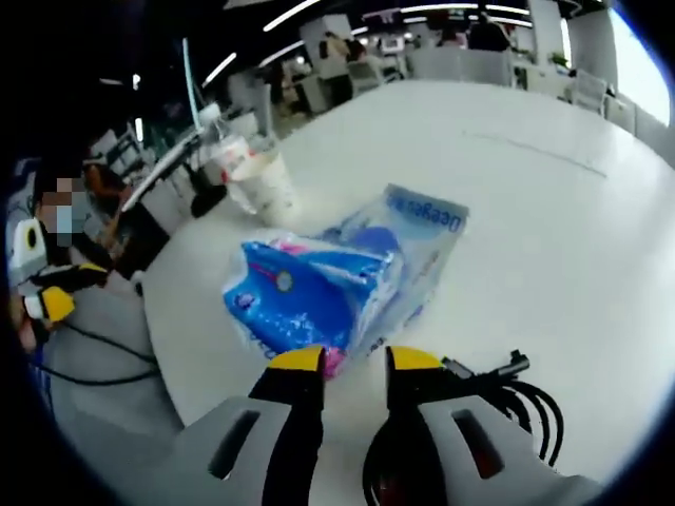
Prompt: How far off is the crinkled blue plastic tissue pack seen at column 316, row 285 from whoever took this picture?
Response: 6.3 in

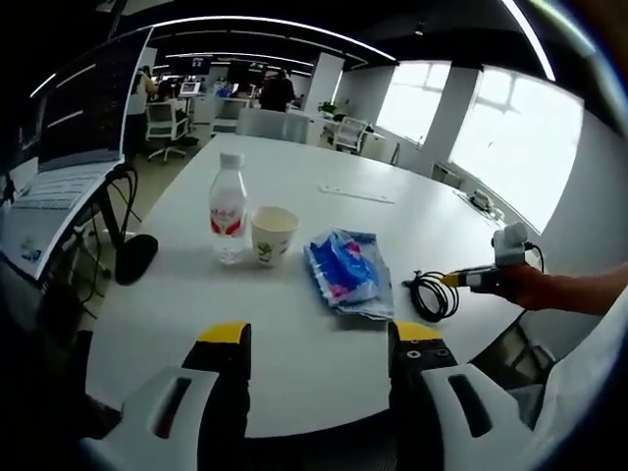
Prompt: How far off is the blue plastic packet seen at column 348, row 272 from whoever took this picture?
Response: 12.5 in

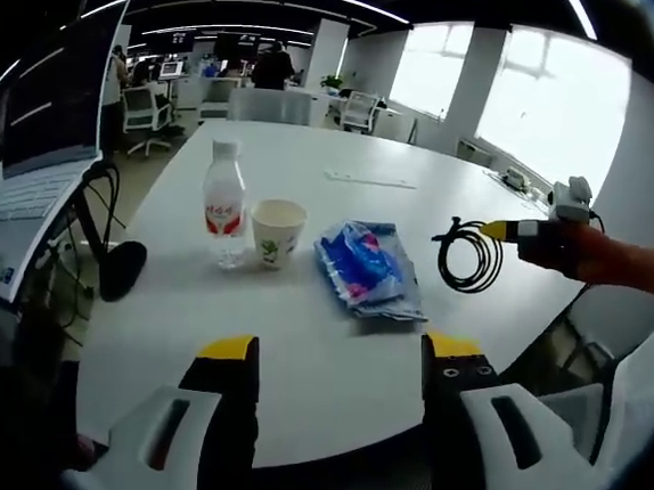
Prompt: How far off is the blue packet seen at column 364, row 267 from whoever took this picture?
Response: 12.9 in

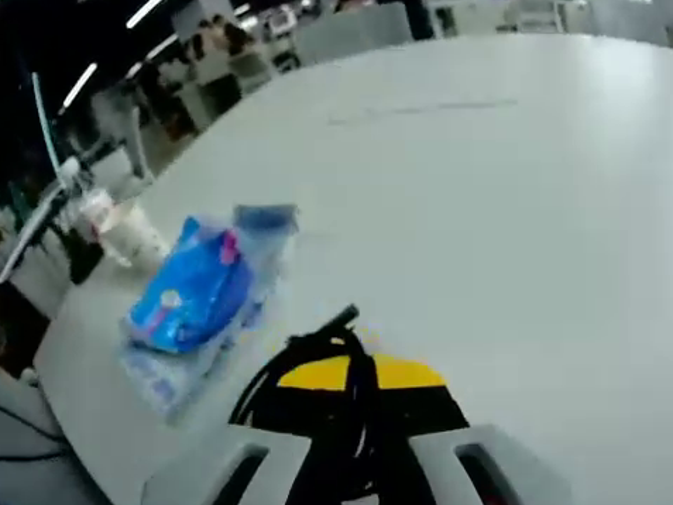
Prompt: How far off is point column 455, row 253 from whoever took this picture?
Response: 8.2 in

